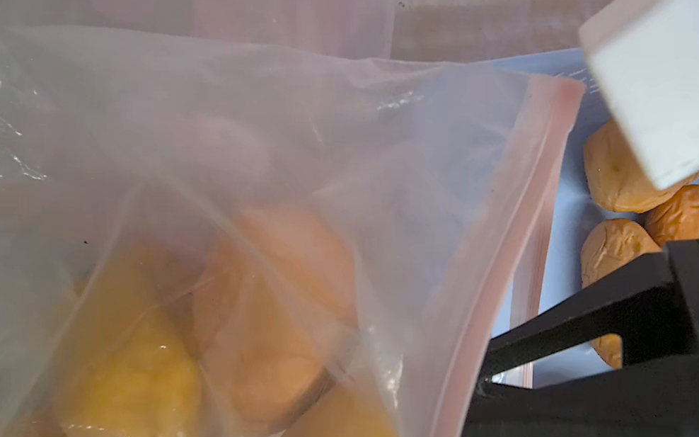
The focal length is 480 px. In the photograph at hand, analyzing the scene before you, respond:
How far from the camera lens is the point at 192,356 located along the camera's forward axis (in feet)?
0.657

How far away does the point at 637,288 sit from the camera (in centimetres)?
12.2

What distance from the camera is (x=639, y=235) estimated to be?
267 mm

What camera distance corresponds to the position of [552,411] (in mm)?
106

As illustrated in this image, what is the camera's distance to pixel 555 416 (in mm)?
104

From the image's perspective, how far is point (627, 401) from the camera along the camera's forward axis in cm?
9.5
